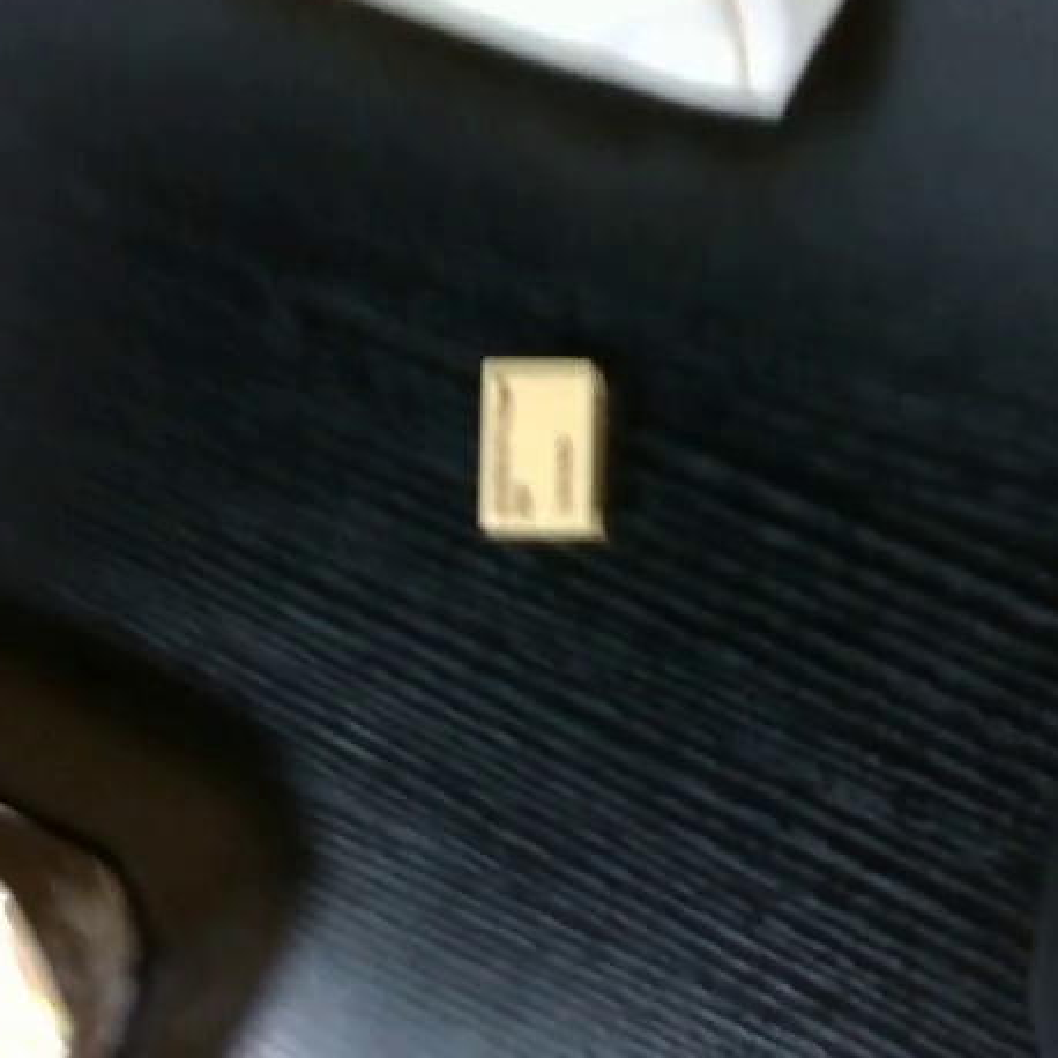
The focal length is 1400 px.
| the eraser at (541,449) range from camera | 28.0 centimeters |
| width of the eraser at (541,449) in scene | 2.5 centimeters |
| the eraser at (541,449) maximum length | 3.7 centimeters |
